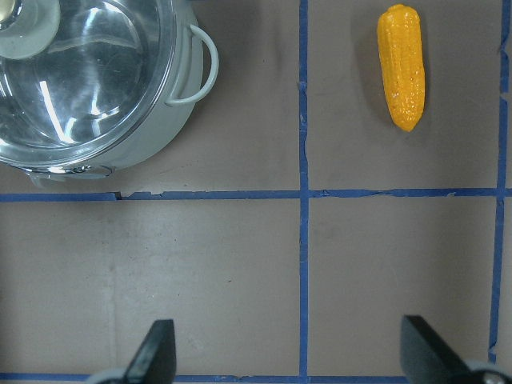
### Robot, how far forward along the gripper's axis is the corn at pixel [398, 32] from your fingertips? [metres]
0.260m

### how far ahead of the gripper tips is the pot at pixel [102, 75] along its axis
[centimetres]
25.1cm

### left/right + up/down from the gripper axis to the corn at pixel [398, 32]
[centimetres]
14.0cm to the right / 20.9cm up

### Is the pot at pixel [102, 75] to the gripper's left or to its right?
left

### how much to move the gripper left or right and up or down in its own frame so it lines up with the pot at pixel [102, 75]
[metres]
0.179m to the left / 0.160m up

